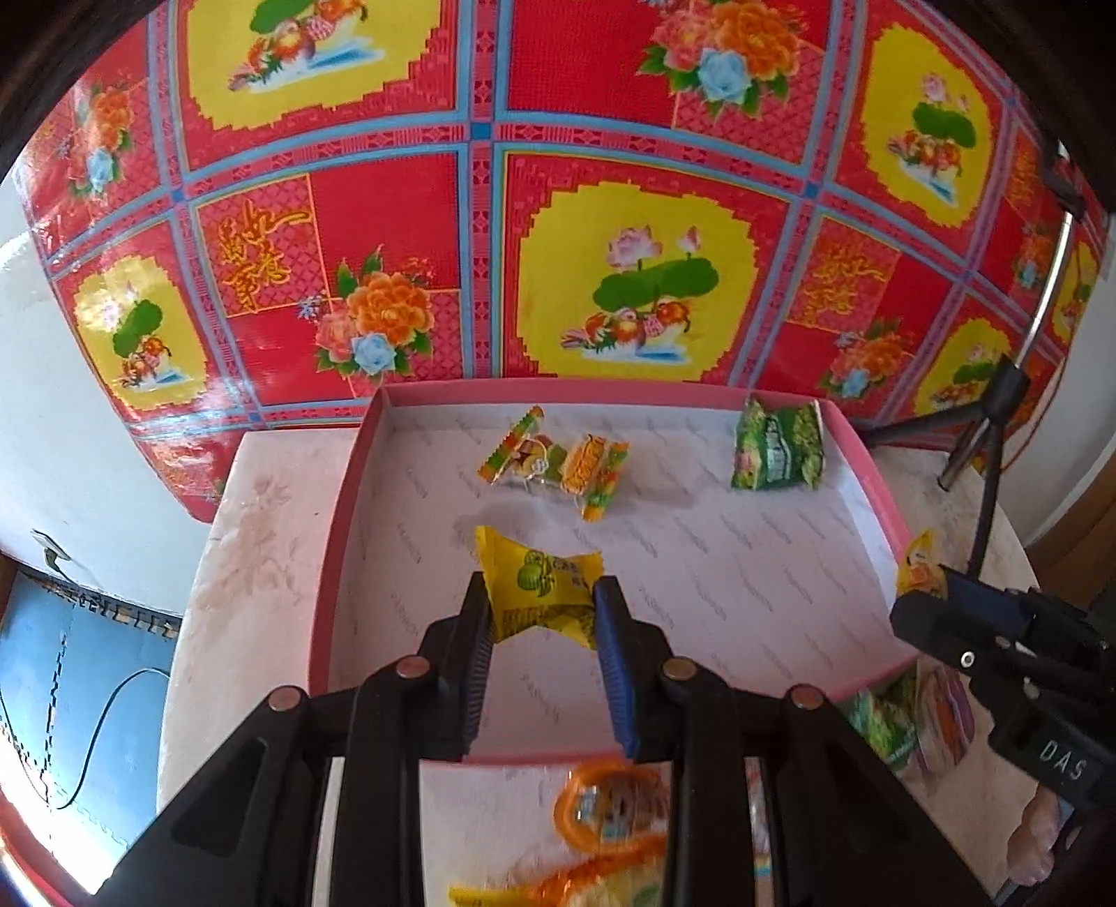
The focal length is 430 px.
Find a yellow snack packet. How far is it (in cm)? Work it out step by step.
Pixel: (532, 587)
Opposite edges: (485, 583), (590, 590)
Size in the image = √((590 − 485)² + (590 − 583)²) = 105 px
True size ≈ 2.9 cm
Distance = focal length × true size / size in the image = 430 × 2.9 / 105 = 11.9 cm
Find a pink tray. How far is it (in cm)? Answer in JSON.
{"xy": [773, 587], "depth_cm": 18.0}
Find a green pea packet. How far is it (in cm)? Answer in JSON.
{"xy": [780, 448], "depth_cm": 20.6}
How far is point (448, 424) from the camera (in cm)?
22.6
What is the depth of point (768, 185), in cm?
13.5
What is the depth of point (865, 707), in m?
0.109
